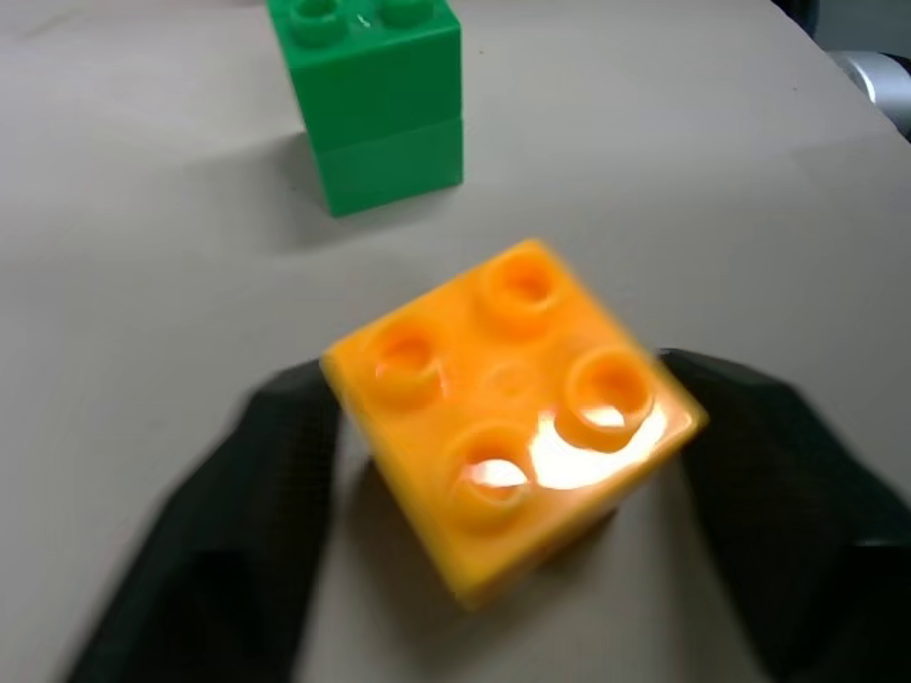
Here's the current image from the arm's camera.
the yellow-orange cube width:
36 millimeters
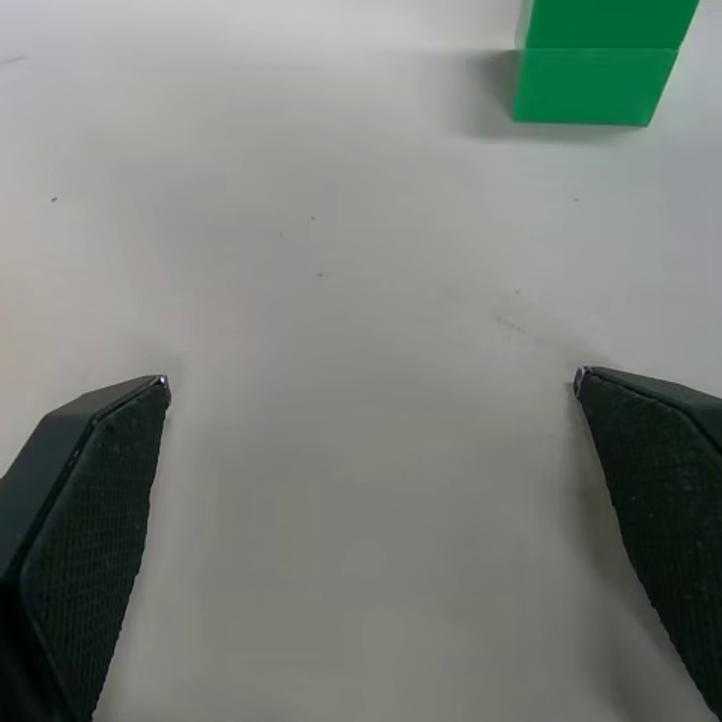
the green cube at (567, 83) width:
17 millimeters
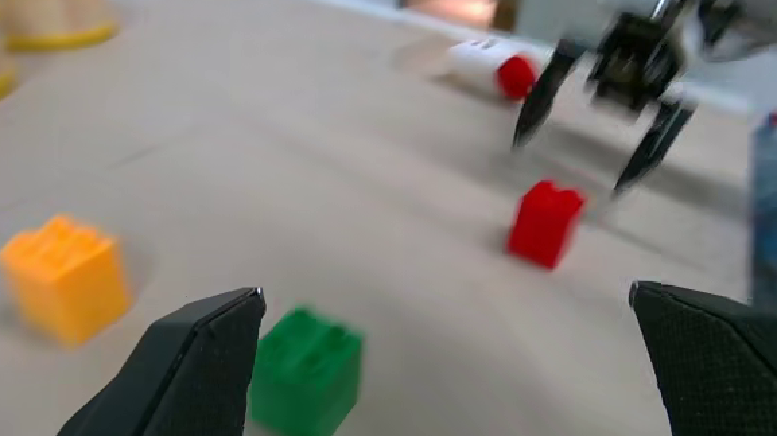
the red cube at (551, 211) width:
33 millimeters
